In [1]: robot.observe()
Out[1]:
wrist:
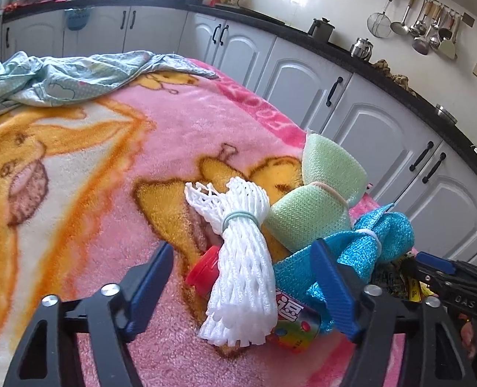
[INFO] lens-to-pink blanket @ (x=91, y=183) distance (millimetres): 173
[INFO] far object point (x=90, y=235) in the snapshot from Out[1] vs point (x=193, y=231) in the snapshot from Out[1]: point (x=193, y=231) in the snapshot from Out[1]
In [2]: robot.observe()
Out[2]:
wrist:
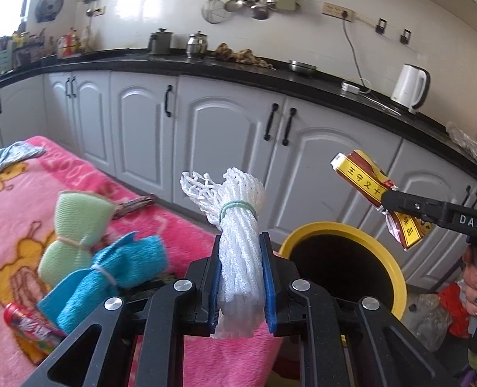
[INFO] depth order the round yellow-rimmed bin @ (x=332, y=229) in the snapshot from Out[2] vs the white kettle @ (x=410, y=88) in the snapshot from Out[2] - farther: white kettle
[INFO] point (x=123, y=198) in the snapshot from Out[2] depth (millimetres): 349
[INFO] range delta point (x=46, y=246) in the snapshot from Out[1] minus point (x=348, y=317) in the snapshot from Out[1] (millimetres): 53
